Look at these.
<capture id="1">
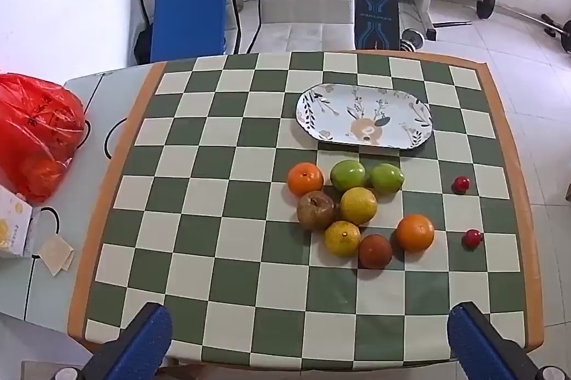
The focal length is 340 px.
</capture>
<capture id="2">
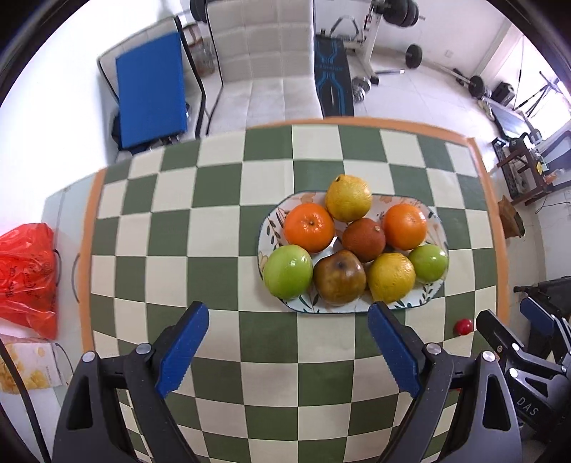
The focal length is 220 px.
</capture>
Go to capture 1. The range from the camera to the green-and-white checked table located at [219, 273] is 0.537m.
